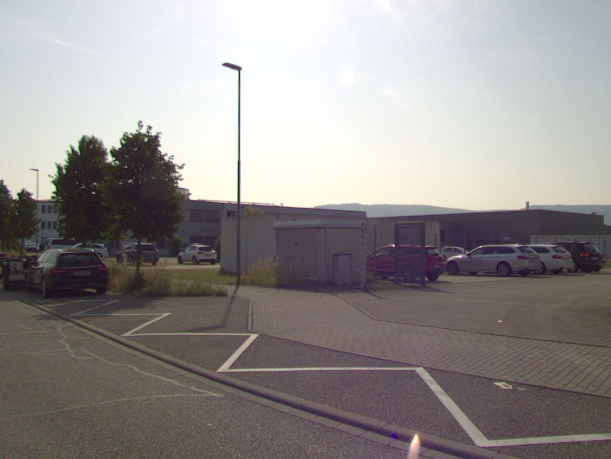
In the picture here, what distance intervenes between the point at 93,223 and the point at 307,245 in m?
10.6

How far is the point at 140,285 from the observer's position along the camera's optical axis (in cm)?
1777

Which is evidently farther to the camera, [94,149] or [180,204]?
[94,149]

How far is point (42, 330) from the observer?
10.8 meters

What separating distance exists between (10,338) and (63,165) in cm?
1605

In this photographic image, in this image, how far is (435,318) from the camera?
413 inches

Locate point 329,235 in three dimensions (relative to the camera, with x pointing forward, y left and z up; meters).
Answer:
(18.44, -0.87, -0.21)

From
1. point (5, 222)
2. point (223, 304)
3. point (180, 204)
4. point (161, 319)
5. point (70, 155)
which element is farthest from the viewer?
point (5, 222)

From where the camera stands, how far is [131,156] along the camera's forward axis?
18466 millimetres

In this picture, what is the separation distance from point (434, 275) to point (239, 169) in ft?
27.5

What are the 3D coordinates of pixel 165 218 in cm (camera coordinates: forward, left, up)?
(1845, 476, 36)

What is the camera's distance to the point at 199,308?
13.6 metres

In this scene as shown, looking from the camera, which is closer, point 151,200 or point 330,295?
point 330,295

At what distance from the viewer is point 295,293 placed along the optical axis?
1704 cm

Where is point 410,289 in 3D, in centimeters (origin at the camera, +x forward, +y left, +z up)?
(1734, -350, -195)

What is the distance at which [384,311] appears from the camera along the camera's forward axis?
11919 mm

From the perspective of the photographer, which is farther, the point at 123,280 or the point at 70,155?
the point at 70,155

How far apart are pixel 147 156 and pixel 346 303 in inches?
333

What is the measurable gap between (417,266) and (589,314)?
25.6ft

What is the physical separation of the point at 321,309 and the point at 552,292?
779 cm

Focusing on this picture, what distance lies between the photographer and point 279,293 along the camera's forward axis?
17068mm

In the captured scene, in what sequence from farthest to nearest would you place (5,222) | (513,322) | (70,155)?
(5,222) > (70,155) > (513,322)

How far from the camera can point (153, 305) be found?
14759 mm
